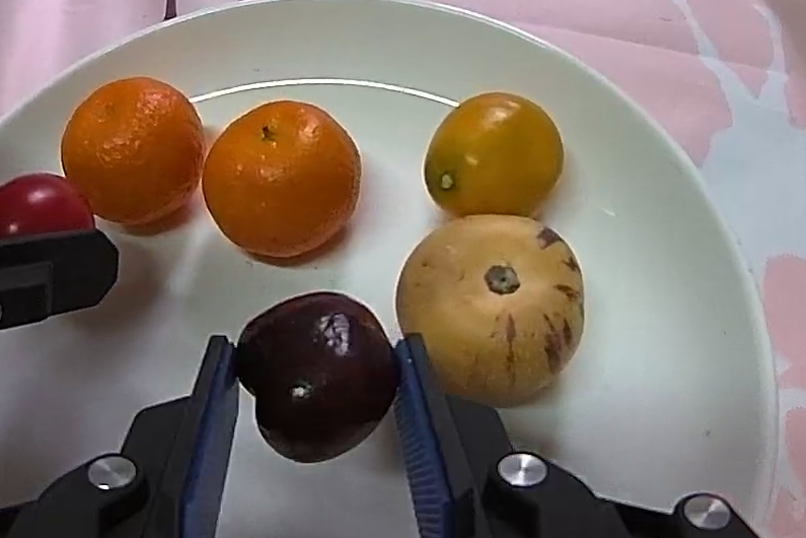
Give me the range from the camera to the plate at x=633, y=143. 0.162 meters
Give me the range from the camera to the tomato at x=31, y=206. 0.135 meters
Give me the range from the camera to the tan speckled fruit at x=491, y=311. 0.134 meters
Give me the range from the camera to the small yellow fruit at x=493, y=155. 0.155 meters
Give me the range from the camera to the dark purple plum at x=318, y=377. 0.105 meters
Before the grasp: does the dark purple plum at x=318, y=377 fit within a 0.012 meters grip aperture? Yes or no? no
